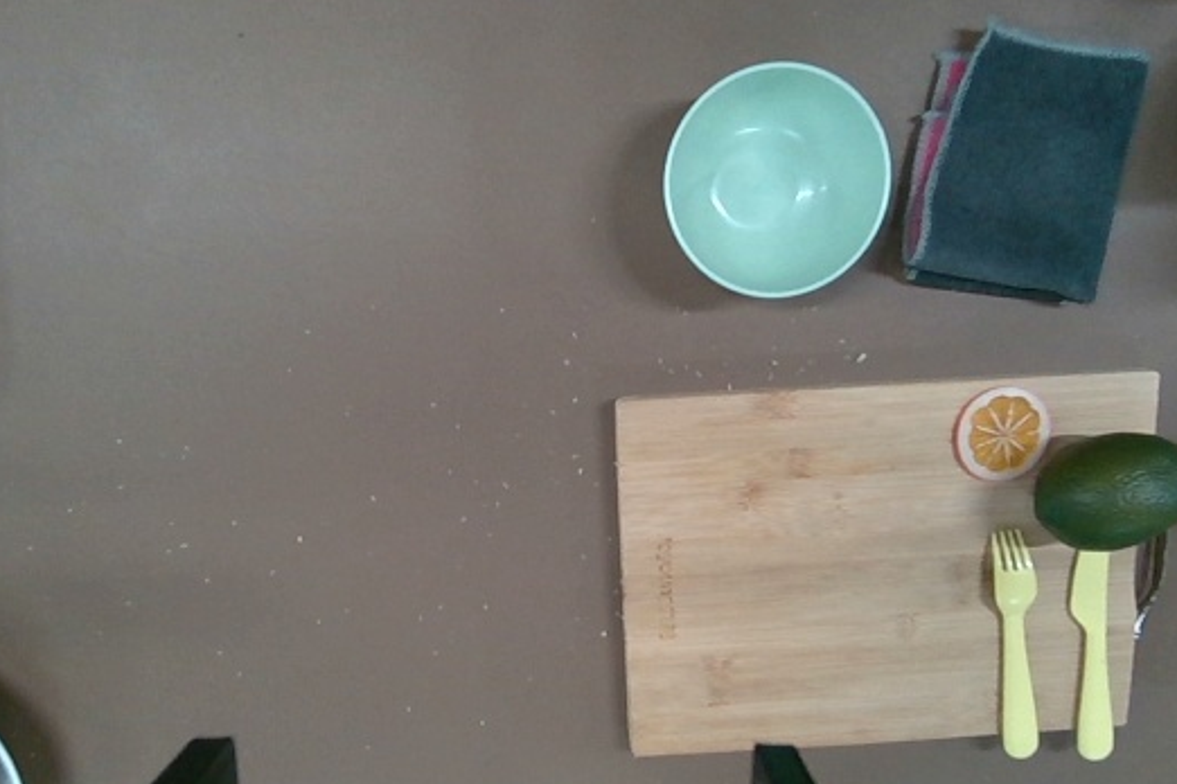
Estimate the orange slice's real width, not how big it looks in the image.
About 6 cm
Please estimate how far the orange slice located at (x=1002, y=431) lies from the yellow fork located at (x=1013, y=568).
About 9 cm
I'd like the distance from the camera to the yellow fork located at (x=1013, y=568).
About 53 cm
